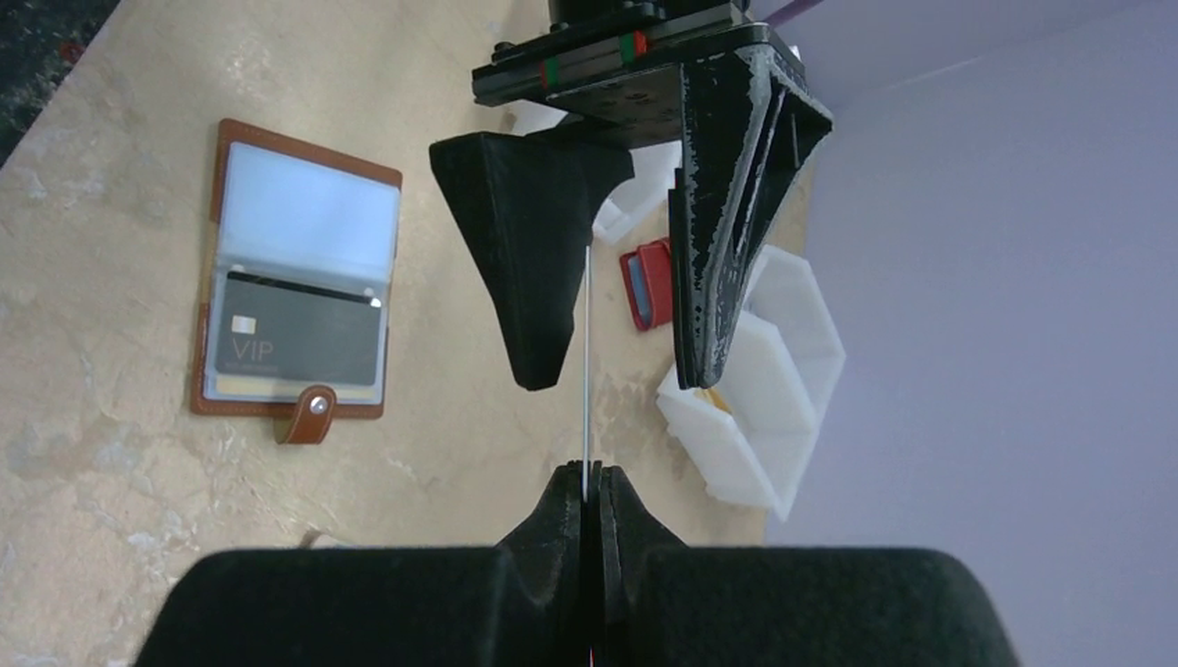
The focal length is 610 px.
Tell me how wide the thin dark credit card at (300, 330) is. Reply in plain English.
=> The span of the thin dark credit card at (300, 330) from edge to edge is 5.2 cm.
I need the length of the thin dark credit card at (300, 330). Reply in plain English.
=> The overall length of the thin dark credit card at (300, 330) works out to 8.4 cm.
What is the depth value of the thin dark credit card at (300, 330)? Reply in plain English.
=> The thin dark credit card at (300, 330) lies at roughly 33.6 cm from the camera.
